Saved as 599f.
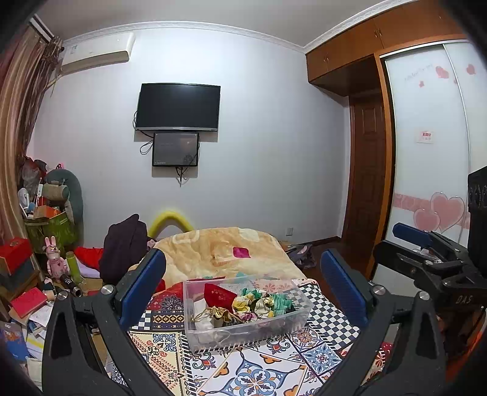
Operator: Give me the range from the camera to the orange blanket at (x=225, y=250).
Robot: about 0.92 meters
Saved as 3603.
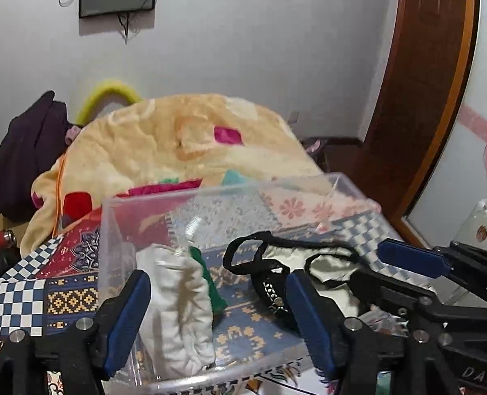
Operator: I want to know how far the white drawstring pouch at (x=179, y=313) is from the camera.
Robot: about 0.15 meters
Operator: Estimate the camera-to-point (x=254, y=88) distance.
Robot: about 1.60 meters
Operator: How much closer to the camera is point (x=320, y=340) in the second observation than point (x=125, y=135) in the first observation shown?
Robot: 1.29 meters
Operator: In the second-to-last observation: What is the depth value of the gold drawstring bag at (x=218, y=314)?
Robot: about 0.30 meters
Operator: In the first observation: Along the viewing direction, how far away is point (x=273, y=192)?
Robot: about 1.96 meters
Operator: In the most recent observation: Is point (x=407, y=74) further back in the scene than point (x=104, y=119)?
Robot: yep
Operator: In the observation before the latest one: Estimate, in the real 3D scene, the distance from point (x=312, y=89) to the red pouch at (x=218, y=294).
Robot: about 2.37 meters
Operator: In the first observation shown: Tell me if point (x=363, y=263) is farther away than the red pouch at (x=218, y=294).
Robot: yep
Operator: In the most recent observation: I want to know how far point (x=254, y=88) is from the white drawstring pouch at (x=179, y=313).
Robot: about 1.68 meters
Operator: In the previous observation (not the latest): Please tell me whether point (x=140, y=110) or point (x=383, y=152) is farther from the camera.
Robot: point (x=383, y=152)
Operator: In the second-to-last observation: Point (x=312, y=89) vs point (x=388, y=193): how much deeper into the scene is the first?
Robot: about 0.82 meters
